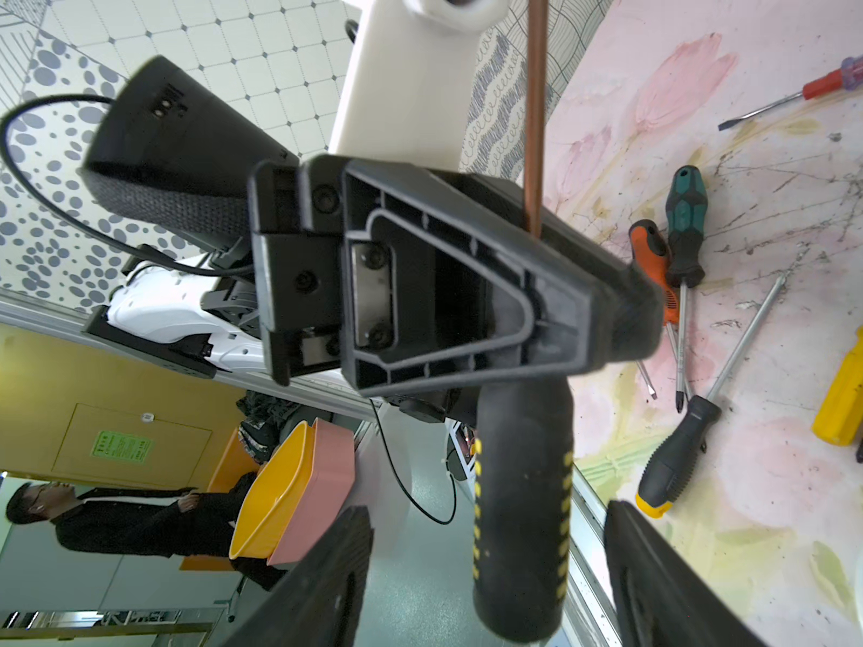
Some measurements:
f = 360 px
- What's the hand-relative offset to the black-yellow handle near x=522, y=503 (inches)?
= right by 0.4 / up by 0.5 / back by 0.1
